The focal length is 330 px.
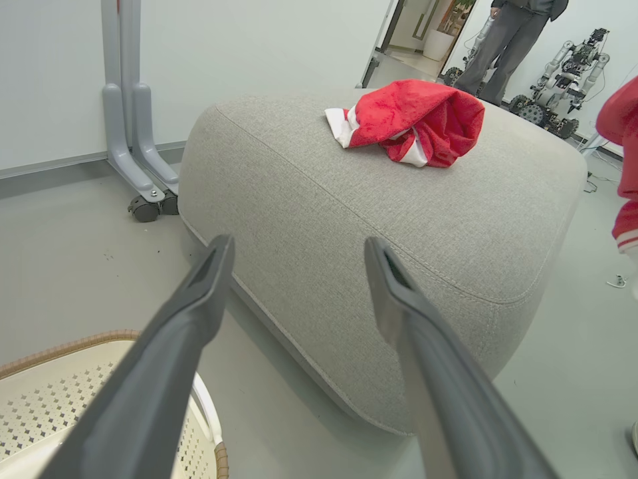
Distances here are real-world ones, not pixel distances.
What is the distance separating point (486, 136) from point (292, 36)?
62.9 cm

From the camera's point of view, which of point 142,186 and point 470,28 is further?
point 470,28

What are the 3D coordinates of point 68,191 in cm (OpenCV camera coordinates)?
(-57.1, -10.8, 68.4)

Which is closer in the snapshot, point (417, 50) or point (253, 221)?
point (253, 221)

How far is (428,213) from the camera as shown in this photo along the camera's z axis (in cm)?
38.2

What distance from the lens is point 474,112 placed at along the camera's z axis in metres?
0.42

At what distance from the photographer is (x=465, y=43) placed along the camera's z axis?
3.46m

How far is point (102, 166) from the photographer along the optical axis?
0.78m

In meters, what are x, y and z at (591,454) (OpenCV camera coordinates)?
(0.509, 0.402, 0.629)

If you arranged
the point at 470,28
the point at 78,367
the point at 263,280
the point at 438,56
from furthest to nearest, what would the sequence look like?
1. the point at 438,56
2. the point at 470,28
3. the point at 263,280
4. the point at 78,367

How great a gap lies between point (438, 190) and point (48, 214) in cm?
74.0

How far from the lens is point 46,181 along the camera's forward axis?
26.78 inches

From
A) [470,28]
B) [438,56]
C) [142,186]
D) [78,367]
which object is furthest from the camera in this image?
[438,56]

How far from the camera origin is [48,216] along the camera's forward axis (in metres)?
0.62

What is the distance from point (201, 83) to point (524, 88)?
359.7 centimetres

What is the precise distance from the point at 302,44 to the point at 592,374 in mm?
1170

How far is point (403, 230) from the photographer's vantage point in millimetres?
365

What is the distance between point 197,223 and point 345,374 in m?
0.34

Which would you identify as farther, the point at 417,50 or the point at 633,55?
the point at 417,50

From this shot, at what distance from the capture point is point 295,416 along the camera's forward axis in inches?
19.90

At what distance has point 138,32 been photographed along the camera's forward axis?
618 mm

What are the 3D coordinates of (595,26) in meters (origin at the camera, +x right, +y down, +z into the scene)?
(2.392, -1.843, 2.821)

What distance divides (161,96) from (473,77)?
251.3cm
